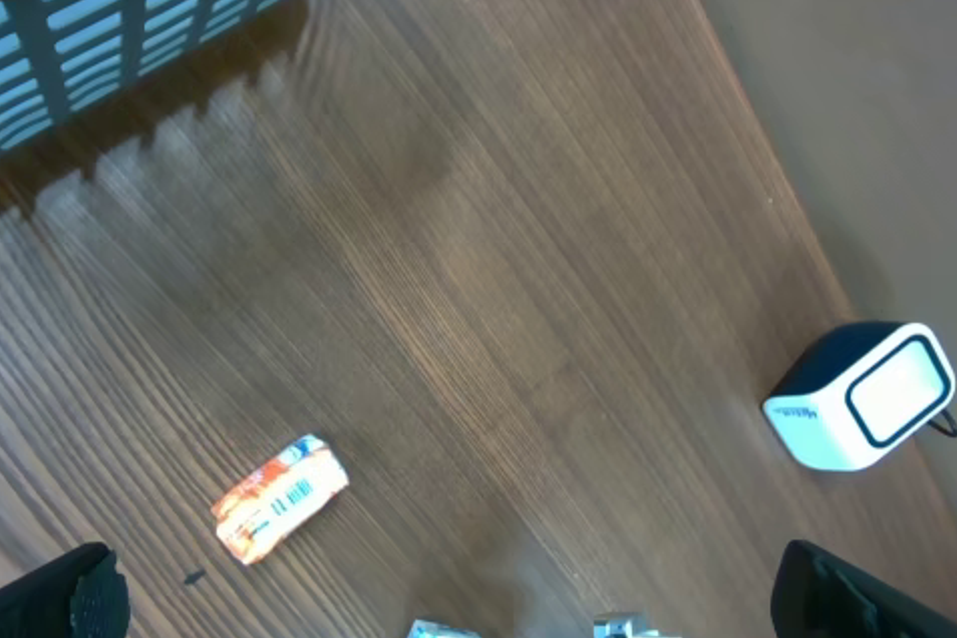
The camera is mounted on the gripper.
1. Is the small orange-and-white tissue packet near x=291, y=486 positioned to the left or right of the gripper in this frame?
left
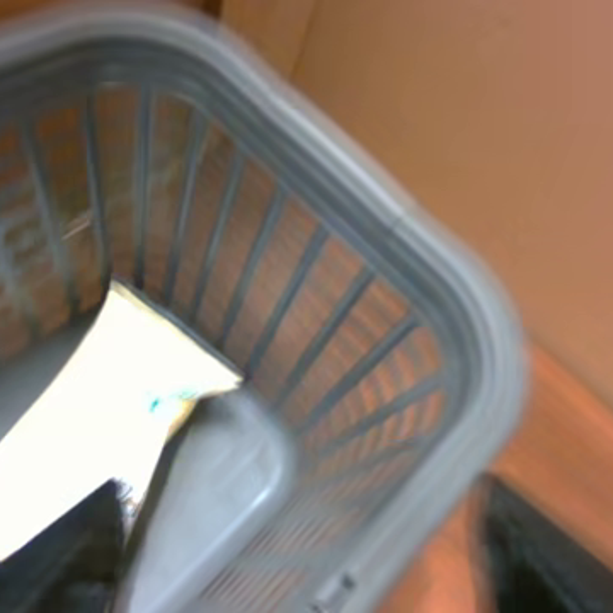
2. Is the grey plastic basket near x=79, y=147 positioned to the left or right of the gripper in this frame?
left
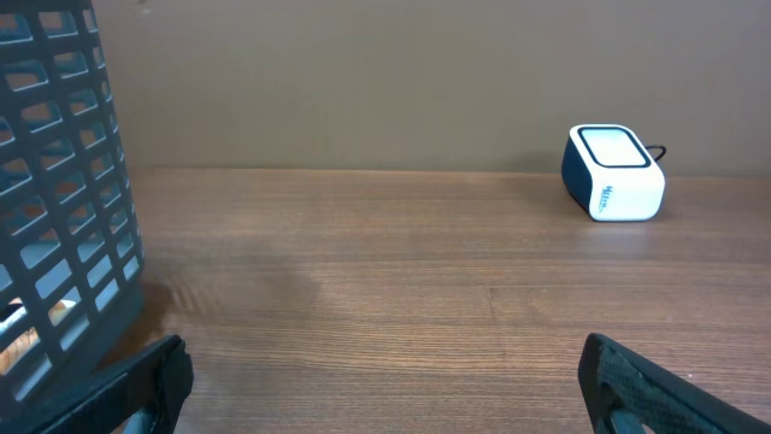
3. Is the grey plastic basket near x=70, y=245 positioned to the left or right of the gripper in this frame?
left
